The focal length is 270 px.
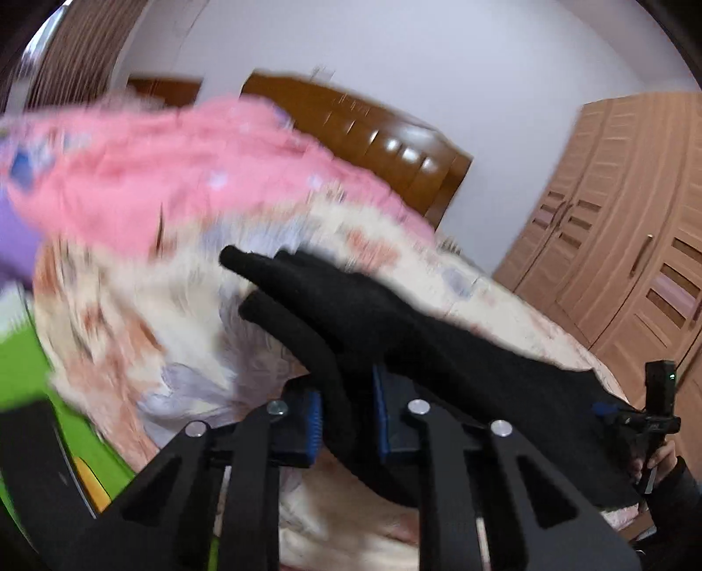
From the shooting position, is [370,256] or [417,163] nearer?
[370,256]

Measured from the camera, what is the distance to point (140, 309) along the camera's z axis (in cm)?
12.9

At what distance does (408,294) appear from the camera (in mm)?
337

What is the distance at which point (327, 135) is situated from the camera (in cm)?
162.1

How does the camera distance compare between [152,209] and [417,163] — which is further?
[417,163]

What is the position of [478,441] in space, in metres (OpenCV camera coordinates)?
(0.038, 0.045, 0.064)

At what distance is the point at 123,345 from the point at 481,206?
2.070m

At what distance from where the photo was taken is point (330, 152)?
164.5cm

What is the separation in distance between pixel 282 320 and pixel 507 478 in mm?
96

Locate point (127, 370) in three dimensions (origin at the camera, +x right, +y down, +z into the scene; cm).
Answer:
(-11.9, 4.3, 10.2)

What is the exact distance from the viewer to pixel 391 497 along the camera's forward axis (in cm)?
10.1

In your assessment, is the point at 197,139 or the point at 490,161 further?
the point at 490,161

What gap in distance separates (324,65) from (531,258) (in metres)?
2.026

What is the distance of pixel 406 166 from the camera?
5.329ft

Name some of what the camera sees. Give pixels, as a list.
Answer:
- black pants [395,334]
- floral quilt [145,308]

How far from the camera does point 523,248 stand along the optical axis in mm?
1628

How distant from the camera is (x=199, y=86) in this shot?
5.559 ft

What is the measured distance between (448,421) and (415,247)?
503 millimetres
